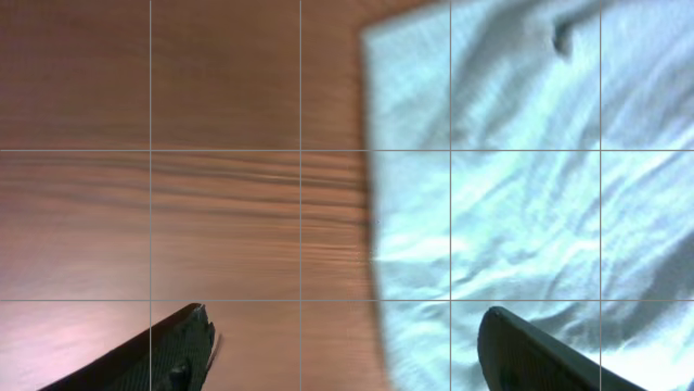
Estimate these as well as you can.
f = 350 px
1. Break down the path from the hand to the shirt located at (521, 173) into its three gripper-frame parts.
right by 9.7 centimeters / up by 0.1 centimeters / forward by 11.0 centimeters
